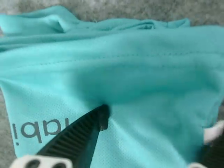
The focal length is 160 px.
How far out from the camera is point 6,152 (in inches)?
5.74

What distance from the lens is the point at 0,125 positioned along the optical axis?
139mm

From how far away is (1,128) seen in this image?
0.14 metres

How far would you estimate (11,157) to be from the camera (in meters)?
0.15

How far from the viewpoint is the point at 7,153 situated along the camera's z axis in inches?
5.74

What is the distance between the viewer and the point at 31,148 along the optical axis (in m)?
0.13

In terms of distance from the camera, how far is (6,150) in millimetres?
145

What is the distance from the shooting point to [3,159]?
149mm
